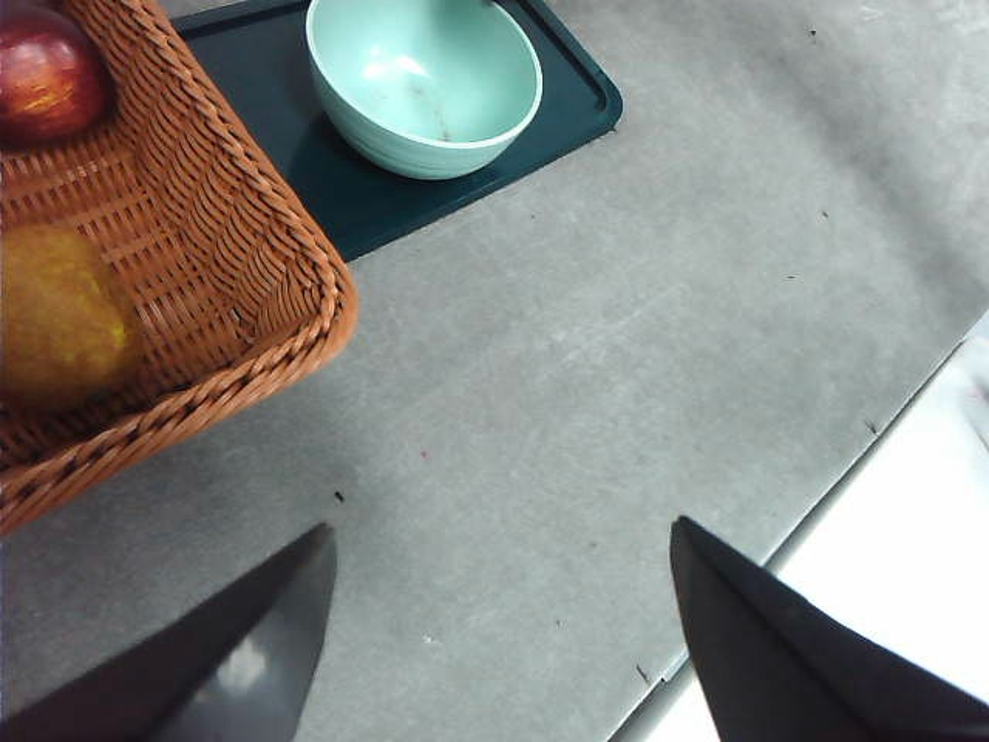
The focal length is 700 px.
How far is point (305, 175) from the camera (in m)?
0.367
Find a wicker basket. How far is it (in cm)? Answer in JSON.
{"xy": [241, 292], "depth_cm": 31.0}
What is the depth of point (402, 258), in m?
0.369
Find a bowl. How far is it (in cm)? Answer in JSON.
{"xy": [430, 84], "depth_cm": 41.6}
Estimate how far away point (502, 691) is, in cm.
29.8
